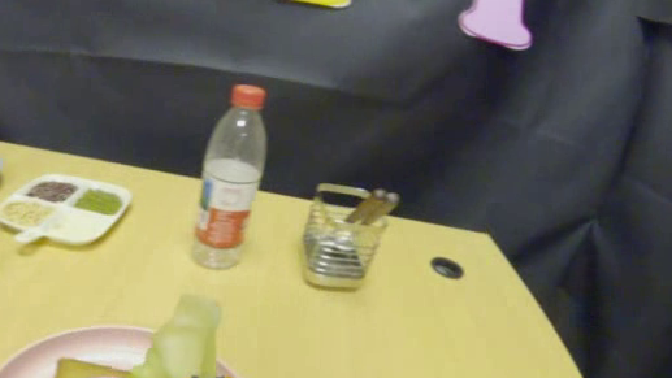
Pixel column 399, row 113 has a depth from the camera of 82.9 cm.
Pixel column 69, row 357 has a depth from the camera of 26.2 cm.
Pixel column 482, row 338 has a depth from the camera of 47.4 cm.
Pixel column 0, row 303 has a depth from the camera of 29.5 cm.
